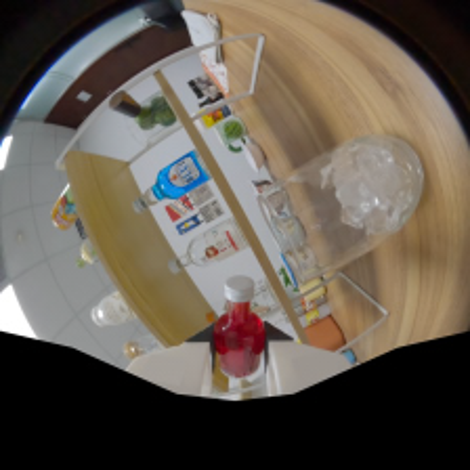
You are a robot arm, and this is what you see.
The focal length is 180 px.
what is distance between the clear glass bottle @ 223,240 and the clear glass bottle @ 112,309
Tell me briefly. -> Around 0.204 m, point to point.
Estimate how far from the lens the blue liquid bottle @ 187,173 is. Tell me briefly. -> It's about 0.174 m away.
